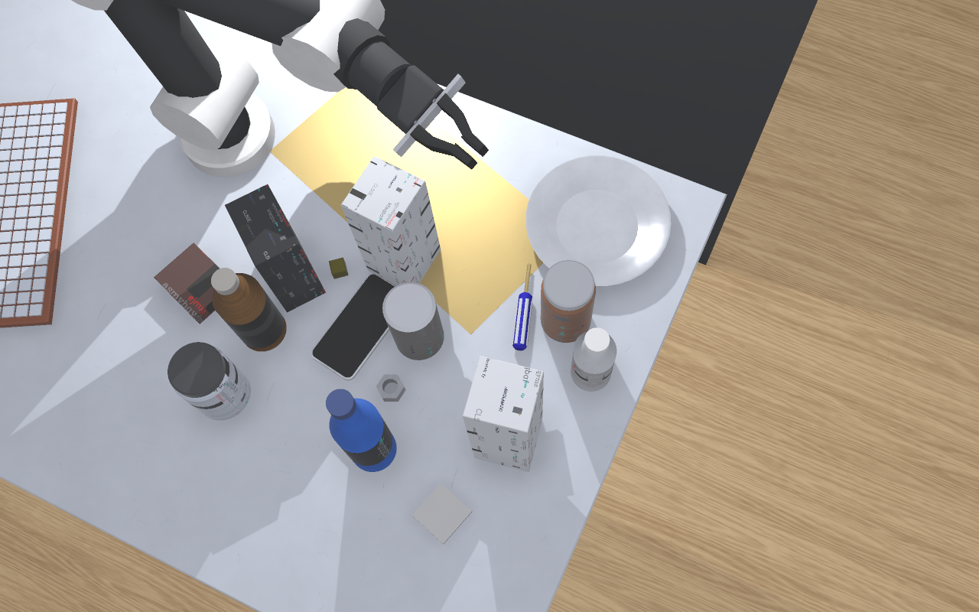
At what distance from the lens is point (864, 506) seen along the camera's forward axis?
201.2 cm

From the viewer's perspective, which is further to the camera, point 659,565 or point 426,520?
point 659,565

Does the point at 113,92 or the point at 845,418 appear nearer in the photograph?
the point at 113,92

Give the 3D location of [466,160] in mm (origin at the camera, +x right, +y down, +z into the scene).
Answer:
(-27, -171, 1124)

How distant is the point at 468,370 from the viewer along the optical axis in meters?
1.268

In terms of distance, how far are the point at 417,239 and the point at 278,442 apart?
322 millimetres

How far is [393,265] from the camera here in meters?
1.239

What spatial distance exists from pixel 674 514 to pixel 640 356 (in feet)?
2.847

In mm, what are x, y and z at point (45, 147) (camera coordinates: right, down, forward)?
(-652, -233, 1405)

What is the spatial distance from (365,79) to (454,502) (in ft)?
1.751

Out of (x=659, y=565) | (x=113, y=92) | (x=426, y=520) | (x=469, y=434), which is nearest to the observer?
(x=469, y=434)

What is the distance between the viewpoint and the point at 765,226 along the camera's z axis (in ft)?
7.384

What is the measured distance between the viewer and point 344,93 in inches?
56.33

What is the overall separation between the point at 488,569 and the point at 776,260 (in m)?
1.310

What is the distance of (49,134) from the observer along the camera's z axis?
1.409m

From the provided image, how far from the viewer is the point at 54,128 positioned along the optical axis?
1.412 metres

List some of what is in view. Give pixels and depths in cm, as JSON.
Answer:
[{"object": "bottle", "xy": [248, 310], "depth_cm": 117.0}, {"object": "plate", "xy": [599, 218], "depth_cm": 133.4}]

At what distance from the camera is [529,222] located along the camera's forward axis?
1.315 metres
